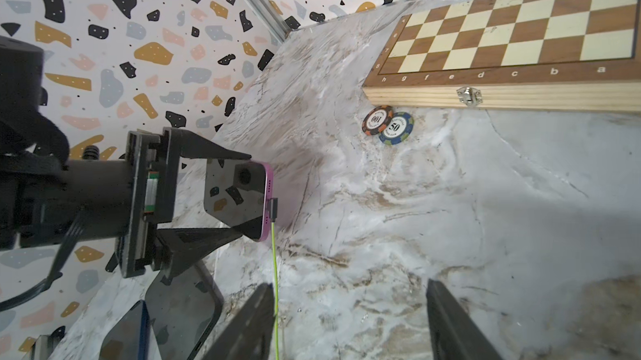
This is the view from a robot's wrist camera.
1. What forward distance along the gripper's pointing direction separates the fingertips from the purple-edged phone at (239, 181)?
approximately 17.7cm
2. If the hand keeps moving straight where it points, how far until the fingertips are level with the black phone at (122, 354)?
approximately 11.5cm
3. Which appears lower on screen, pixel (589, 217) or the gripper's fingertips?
the gripper's fingertips
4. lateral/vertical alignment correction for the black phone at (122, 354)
26.2cm to the left / 25.7cm down
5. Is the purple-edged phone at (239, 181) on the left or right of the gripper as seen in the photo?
left
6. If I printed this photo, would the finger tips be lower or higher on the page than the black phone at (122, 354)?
higher
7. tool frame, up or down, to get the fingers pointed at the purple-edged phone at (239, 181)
down
